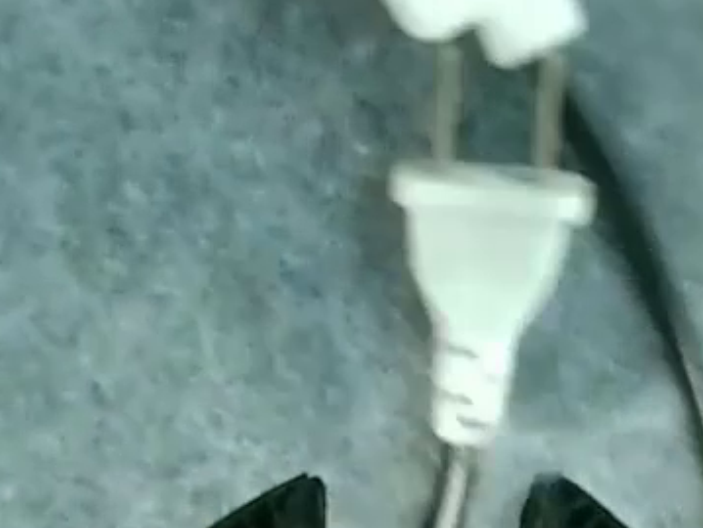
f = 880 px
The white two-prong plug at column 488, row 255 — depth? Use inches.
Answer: 4.4
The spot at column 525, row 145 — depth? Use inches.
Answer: 4.8
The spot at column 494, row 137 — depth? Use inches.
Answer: 4.8
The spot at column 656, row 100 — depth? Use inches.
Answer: 4.7
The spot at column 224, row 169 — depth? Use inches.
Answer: 4.7
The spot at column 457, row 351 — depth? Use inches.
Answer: 4.7
